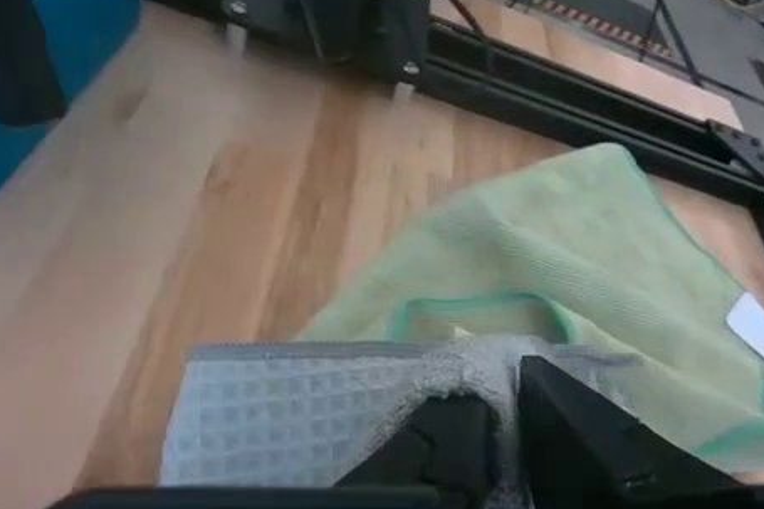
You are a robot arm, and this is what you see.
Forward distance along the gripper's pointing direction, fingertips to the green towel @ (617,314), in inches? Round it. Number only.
7
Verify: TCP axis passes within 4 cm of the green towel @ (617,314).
no
